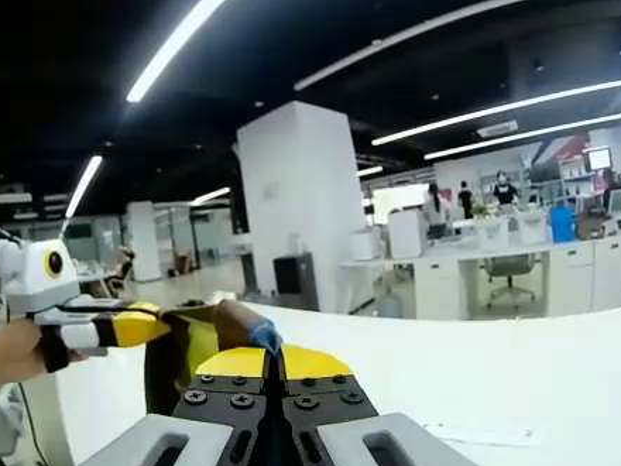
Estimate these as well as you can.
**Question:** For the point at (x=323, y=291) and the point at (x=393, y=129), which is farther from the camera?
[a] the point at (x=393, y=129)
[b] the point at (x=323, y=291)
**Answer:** a

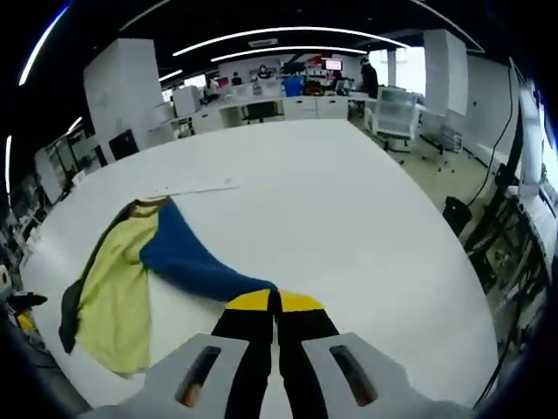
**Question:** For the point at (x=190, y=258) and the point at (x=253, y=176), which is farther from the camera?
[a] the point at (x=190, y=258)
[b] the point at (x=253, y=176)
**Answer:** b

